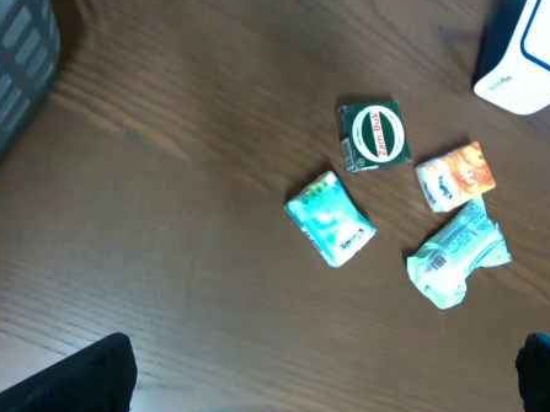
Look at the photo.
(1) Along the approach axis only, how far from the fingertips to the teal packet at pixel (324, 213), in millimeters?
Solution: 250
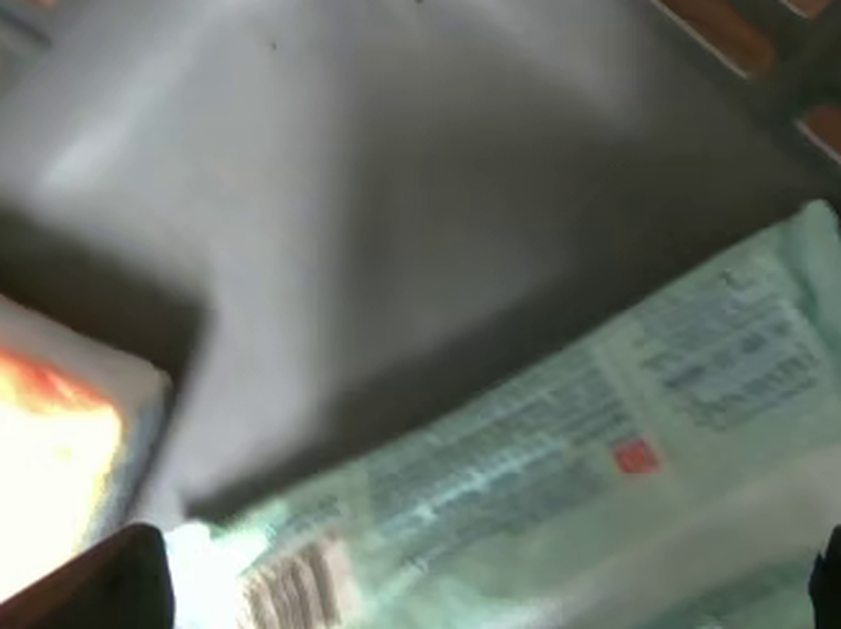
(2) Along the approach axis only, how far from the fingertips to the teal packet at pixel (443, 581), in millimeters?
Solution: 15
